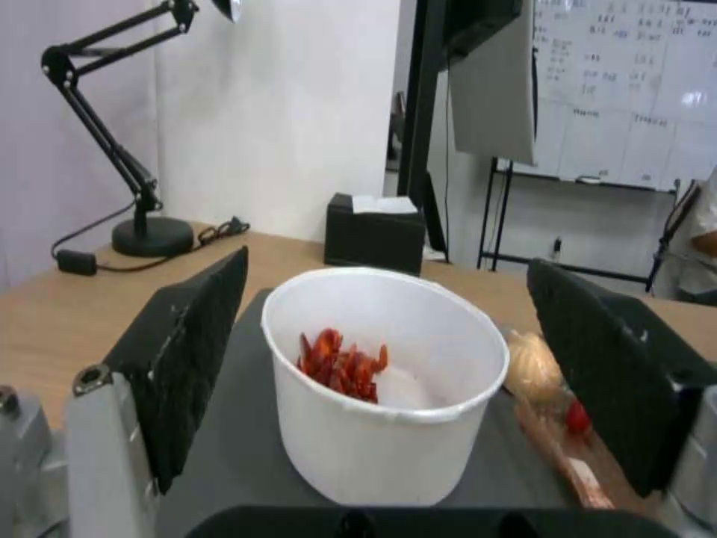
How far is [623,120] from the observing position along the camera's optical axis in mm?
2638

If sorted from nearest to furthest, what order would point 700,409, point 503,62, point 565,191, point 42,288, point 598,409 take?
point 700,409, point 598,409, point 42,288, point 503,62, point 565,191

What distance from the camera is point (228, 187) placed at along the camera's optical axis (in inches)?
35.76

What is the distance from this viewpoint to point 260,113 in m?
0.864

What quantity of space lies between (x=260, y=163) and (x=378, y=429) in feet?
2.411

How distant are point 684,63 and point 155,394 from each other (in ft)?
11.726

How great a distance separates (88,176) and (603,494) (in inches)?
42.13

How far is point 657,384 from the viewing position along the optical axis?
0.068 metres

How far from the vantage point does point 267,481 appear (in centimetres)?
30.8

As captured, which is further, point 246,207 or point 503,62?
point 503,62

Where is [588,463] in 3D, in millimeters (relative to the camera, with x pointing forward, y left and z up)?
(358, -232, -145)

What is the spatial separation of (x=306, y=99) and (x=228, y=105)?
19.1 centimetres

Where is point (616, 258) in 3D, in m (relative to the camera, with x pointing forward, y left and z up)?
(2.929, -2.113, 0.064)

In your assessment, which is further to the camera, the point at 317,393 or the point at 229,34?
the point at 229,34

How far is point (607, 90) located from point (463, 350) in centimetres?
297.9

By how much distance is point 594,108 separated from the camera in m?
2.630

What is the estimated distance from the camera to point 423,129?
0.952 metres

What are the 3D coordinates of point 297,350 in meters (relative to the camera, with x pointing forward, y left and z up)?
(0.417, 0.068, -0.070)

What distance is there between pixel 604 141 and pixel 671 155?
0.505m

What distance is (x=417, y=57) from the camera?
0.934 meters

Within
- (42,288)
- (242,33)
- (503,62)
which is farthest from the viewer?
(503,62)

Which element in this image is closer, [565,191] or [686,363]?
[686,363]

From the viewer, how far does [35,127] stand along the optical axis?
30.97 inches
